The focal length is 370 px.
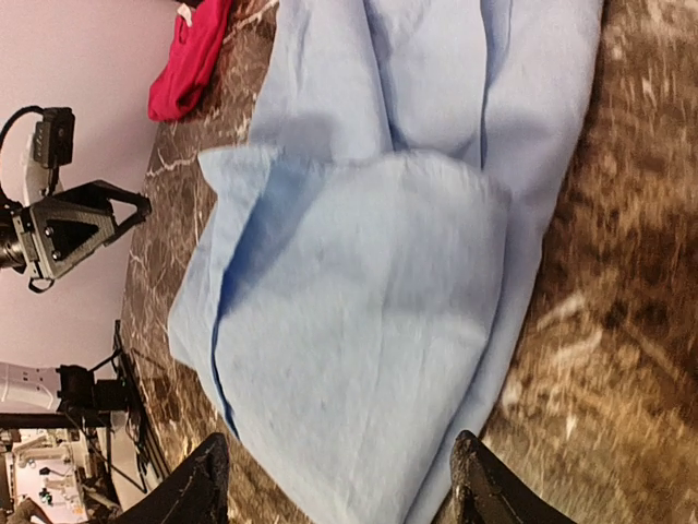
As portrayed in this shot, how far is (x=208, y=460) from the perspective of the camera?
0.078 m

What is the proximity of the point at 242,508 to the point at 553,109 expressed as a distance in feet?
1.246

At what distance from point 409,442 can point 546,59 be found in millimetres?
171

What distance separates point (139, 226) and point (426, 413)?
65.4 cm

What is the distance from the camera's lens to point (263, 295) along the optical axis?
7.29 inches

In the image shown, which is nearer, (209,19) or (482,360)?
(482,360)

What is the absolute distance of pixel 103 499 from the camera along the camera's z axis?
2770 millimetres

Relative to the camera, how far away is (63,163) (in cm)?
26.8

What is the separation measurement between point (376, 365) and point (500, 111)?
12.0 centimetres

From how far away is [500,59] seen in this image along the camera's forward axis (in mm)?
143

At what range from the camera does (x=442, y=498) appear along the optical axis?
0.487 ft

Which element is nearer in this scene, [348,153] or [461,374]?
[461,374]

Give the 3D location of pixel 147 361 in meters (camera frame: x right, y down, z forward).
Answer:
(-0.302, 0.157, 0.523)

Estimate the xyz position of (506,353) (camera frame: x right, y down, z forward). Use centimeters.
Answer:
(6.8, 3.7, 13.8)

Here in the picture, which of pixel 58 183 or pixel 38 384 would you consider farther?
pixel 38 384

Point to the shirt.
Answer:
(382,251)

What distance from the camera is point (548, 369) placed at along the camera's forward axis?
13.2 cm

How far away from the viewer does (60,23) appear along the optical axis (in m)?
0.461
